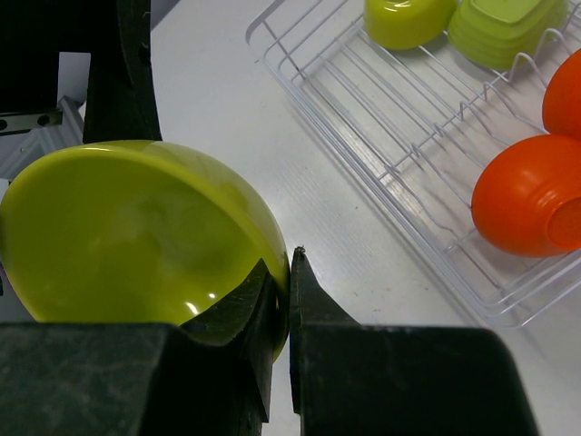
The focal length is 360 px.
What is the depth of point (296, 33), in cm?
52.1
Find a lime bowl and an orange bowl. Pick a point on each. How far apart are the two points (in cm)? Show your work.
Lime bowl: at (122, 231), depth ≈ 16.7 cm
Orange bowl: at (527, 193), depth ≈ 27.7 cm
Gap across the image ≈ 26.4 cm
Depth gap = 27.7 - 16.7 = 11.0 cm
Distance = sqrt(gap across the image^2 + depth gap^2) = sqrt(26.4^2 + 11.0^2) = 28.6 cm
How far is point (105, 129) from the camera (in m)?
0.187
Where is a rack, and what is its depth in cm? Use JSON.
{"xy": [418, 118], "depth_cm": 43.2}
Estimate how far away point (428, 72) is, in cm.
43.9
